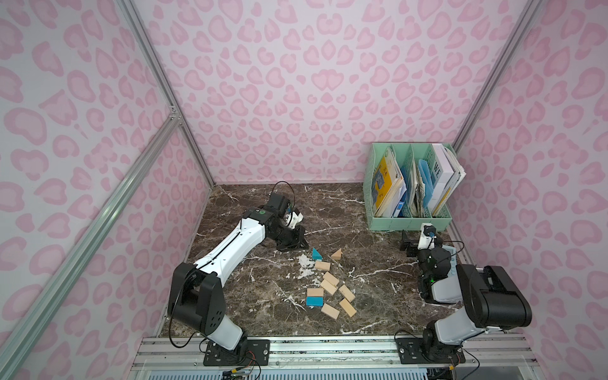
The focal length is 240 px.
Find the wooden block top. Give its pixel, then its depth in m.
(319, 265), 0.934 m
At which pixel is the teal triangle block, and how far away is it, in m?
(316, 255), 0.949 m
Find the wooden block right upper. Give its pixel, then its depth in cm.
(345, 290), 86.9 cm
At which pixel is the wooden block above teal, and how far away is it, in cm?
(311, 292), 86.5 cm
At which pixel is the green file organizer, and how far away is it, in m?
(411, 186), 0.933 m
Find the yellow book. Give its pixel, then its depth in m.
(387, 176), 0.986 m
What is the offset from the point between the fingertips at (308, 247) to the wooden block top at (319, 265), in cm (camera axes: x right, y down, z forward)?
4.2, 9.3, 11.3
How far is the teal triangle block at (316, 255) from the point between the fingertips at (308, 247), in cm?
14.4
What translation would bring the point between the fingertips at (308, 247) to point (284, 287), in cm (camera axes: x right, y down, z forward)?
-9.2, 16.1, 6.7
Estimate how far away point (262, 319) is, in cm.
81.9
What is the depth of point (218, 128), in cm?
103.3
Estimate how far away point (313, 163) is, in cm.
119.2
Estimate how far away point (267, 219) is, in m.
0.603
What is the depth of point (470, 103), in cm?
95.1
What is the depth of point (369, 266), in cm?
94.1
